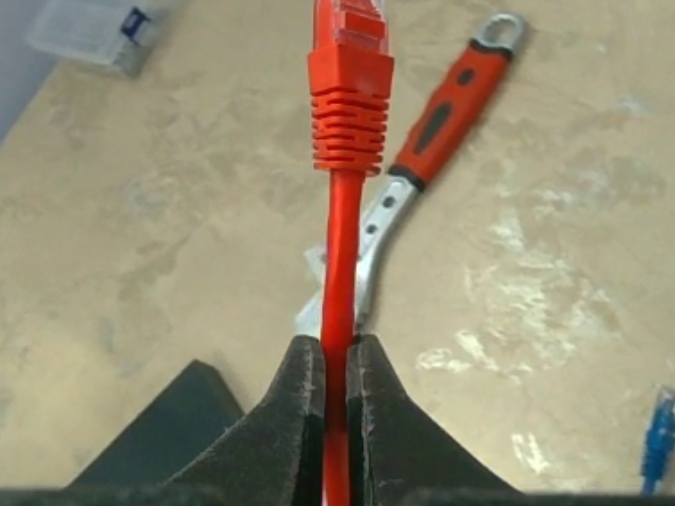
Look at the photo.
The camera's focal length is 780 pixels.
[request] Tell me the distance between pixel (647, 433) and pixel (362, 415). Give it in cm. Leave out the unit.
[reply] 30.5
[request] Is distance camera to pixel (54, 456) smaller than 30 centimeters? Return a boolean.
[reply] False
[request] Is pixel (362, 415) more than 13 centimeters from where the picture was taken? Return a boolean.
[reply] False
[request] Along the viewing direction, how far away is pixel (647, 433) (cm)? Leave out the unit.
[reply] 36.3
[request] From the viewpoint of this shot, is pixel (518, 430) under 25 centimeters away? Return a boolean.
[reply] False
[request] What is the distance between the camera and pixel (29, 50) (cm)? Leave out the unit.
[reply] 81.0
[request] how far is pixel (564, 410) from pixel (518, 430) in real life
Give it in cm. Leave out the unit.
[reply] 2.7
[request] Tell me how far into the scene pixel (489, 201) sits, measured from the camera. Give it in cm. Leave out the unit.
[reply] 47.8
